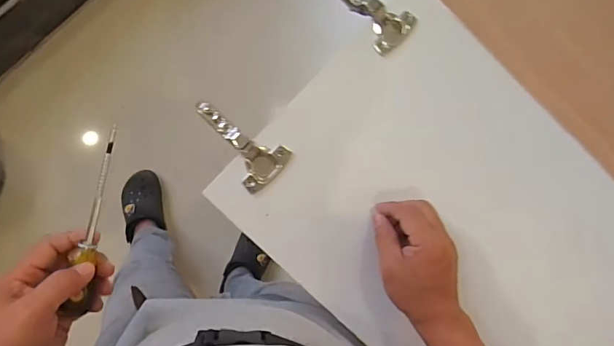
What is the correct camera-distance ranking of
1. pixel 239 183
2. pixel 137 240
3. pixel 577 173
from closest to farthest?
pixel 239 183 → pixel 577 173 → pixel 137 240

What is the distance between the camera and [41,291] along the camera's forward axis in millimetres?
324

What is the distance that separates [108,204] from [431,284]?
968 mm

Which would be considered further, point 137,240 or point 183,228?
point 183,228

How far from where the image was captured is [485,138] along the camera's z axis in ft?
1.802

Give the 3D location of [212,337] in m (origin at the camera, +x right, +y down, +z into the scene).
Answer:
(-0.071, 0.122, 0.314)

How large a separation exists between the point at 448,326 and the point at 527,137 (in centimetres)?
27.7

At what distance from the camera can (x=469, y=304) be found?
542 millimetres

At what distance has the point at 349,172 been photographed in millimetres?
476

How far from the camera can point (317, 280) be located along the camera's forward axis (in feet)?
1.544

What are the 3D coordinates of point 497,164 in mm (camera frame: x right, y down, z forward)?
(247, -12, 549)

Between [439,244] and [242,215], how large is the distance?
0.665ft

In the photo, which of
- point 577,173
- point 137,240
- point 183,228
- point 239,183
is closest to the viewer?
point 239,183

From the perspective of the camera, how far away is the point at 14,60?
3.448 ft

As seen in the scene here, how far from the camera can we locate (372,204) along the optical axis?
48.1cm

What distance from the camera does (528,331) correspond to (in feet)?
1.752

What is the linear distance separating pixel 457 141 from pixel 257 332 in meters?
0.366

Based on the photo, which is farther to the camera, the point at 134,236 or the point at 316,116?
the point at 134,236

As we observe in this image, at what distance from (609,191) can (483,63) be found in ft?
0.749

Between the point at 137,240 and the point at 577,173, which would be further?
the point at 137,240

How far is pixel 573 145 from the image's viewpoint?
53.5cm

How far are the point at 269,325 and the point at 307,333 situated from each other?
0.034 metres

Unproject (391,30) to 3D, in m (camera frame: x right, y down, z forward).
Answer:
(0.101, -0.170, 0.493)
